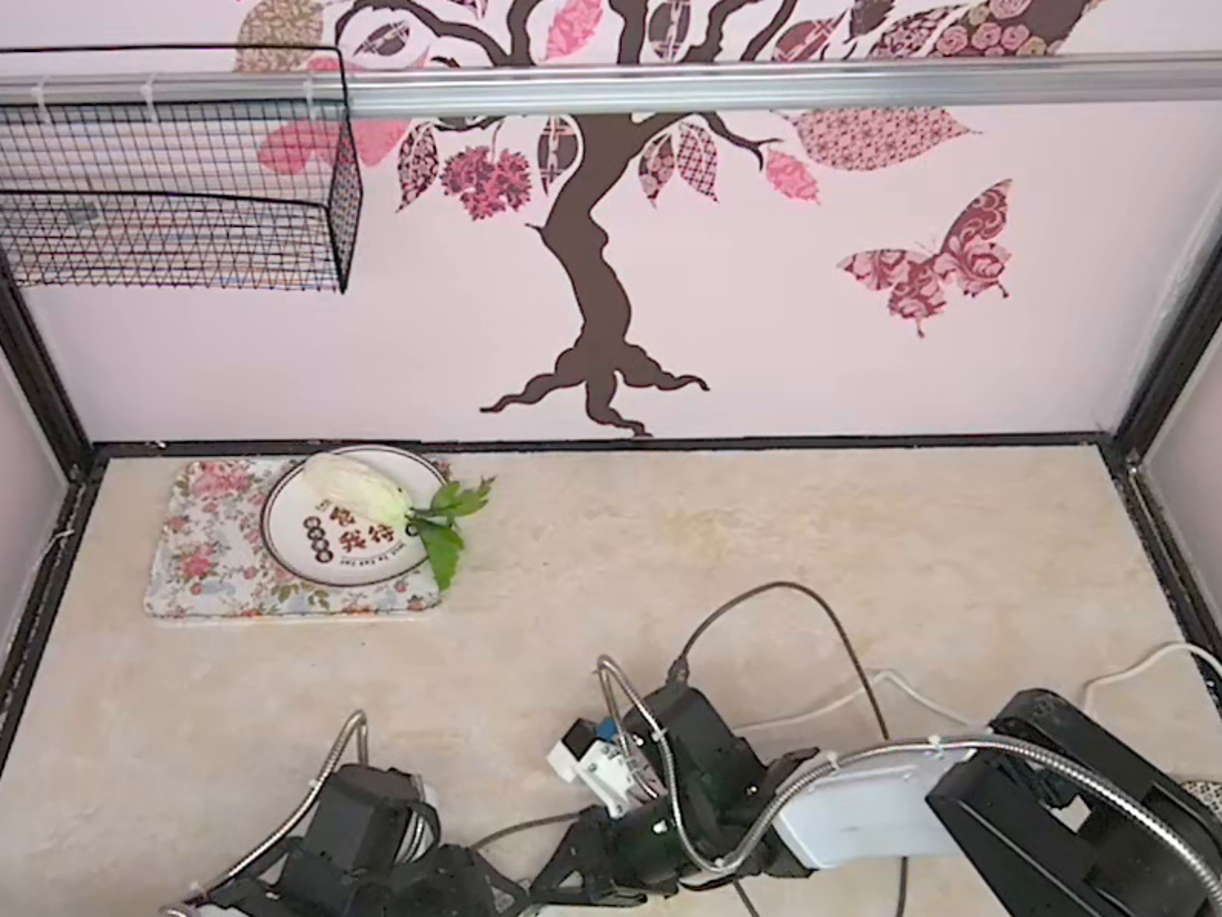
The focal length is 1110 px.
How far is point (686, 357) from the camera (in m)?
1.215
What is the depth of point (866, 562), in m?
1.142
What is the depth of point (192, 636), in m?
1.082
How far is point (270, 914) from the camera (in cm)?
64.5
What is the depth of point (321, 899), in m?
0.699
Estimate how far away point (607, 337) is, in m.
1.186
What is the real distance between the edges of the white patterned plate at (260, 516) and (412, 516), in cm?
16.1
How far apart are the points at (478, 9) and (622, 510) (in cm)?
50.4
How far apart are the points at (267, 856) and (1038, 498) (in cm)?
88.6
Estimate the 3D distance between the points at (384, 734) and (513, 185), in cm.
52.5
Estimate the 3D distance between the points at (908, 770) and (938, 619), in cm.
51.3
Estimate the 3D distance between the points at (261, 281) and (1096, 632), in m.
0.836
